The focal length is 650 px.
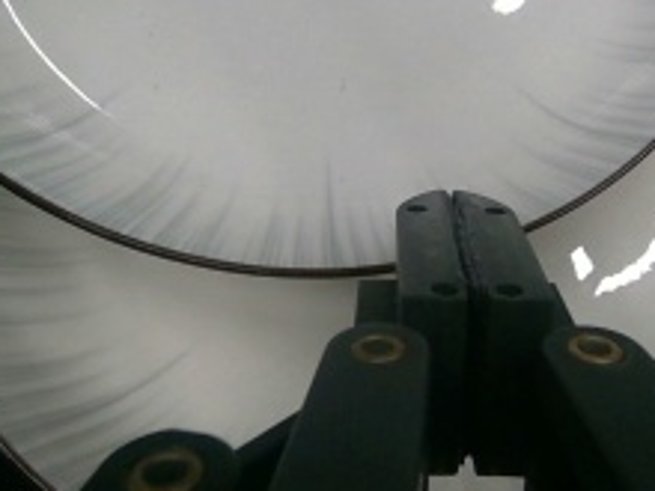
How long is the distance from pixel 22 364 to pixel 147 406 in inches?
0.87

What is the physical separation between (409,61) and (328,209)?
4.8 cm

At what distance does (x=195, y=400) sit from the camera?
11.9 centimetres

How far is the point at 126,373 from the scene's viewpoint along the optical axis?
0.397ft

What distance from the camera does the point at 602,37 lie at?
145 millimetres

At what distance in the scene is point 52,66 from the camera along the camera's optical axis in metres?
0.146

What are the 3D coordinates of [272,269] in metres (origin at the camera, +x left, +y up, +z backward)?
(0.010, -0.005, -0.126)

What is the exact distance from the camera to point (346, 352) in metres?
0.070

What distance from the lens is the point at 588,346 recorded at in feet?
0.227

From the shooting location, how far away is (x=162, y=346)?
0.413ft

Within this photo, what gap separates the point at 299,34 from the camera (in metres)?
0.163

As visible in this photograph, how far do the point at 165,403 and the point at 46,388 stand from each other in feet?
0.064

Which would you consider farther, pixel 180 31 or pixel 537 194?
pixel 180 31

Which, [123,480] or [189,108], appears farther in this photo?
[189,108]

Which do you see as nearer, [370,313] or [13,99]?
[370,313]

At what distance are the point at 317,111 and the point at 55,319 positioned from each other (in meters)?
0.072

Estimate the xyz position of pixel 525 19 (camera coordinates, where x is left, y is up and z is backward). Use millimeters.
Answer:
(-50, 57, -157)

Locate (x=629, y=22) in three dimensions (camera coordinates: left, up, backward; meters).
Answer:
(-0.070, 0.052, -0.141)

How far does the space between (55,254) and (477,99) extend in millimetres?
98

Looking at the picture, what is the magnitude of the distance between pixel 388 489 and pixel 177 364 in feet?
0.259

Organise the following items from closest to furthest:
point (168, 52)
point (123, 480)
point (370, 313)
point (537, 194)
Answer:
point (123, 480), point (370, 313), point (537, 194), point (168, 52)

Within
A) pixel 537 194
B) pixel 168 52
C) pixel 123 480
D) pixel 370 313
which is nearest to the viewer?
pixel 123 480

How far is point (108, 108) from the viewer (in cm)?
14.6
